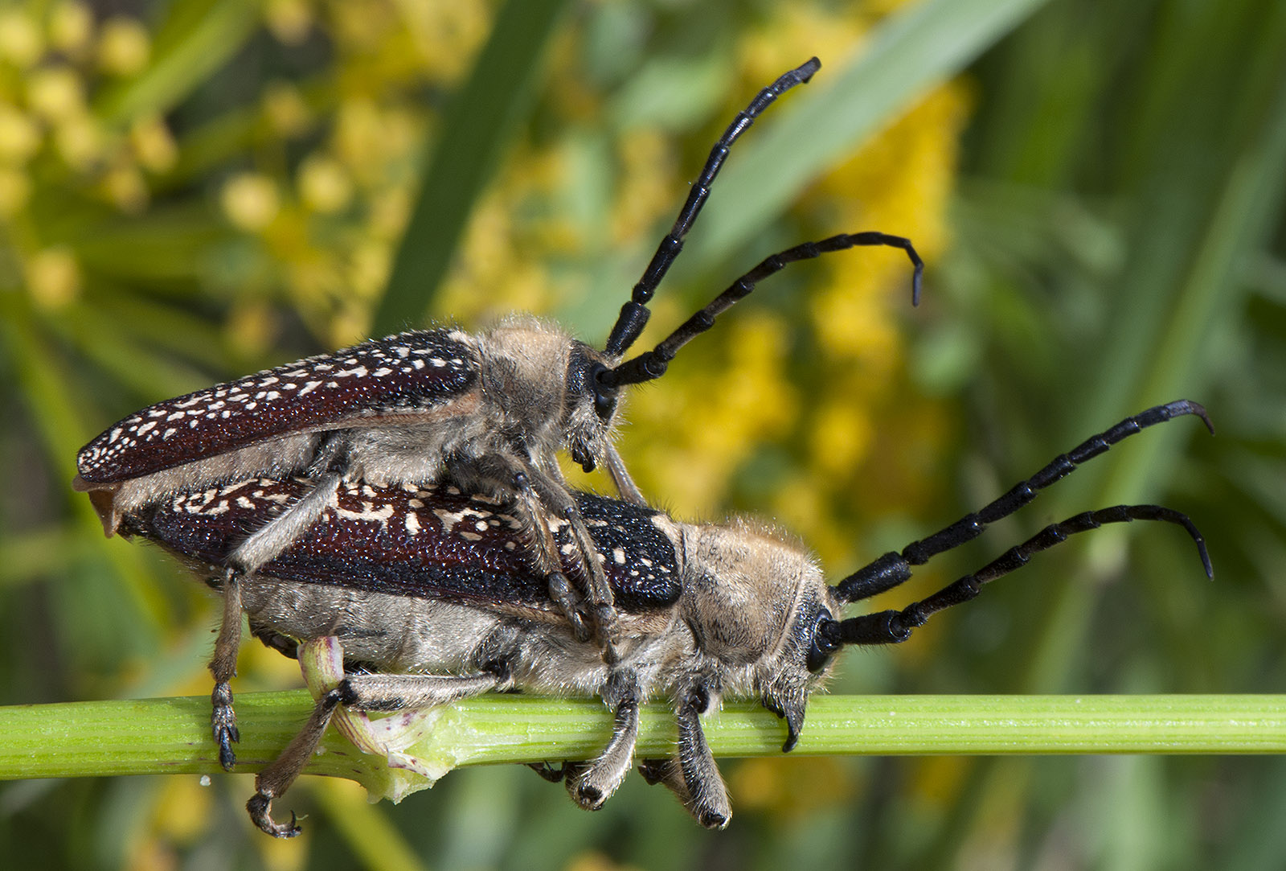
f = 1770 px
Question: what depth is the longhorn beetle located at 507,624 at
Answer: approximately 69 mm

Question: What would a ruler say the longhorn beetle located at 507,624 is, lengthwise?
Answer: approximately 42 mm

